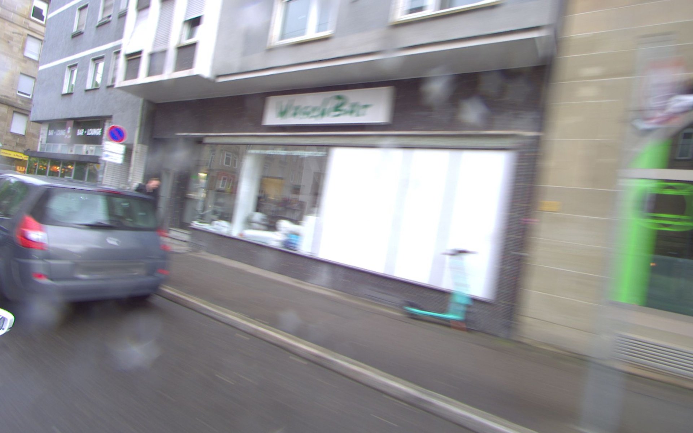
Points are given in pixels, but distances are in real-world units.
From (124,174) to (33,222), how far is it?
1185cm

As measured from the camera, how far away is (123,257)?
424 centimetres

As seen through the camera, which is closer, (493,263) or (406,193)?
(493,263)

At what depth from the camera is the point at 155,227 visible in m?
4.83

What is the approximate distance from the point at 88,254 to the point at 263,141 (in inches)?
217

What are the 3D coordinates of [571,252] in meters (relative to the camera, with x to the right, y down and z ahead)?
(3.21, 0.36, 5.12)

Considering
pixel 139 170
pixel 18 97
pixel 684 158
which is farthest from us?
pixel 18 97

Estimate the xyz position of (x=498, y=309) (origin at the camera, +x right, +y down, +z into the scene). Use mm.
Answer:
(2346, 1254, 5557)

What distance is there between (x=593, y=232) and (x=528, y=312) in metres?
1.41

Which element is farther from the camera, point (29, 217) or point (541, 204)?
point (541, 204)

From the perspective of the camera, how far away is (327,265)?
7475 millimetres

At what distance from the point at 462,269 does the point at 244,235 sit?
5.51 m

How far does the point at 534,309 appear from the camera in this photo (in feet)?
17.3

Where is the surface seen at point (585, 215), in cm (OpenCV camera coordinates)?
(337, -14, 505)

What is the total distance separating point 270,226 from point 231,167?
3.03 metres

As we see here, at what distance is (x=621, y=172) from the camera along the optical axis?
4.87 meters

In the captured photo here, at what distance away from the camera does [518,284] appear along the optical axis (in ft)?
18.2

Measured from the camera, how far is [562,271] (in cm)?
516

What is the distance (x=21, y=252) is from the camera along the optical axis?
364 cm

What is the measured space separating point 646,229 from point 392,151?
4.01 metres

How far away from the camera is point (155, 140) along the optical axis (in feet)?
40.9

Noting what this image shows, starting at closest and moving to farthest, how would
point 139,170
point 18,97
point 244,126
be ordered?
point 244,126 → point 139,170 → point 18,97

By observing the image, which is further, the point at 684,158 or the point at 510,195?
the point at 684,158
